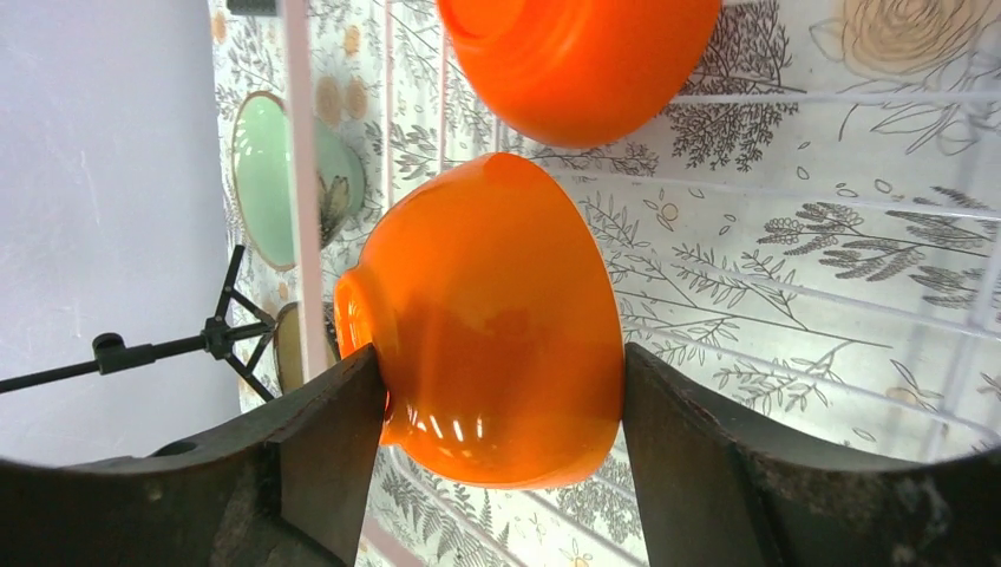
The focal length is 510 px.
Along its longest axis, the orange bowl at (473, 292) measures 0.090 m.
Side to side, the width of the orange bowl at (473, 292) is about 0.064 m.
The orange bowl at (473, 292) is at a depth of 0.124 m.
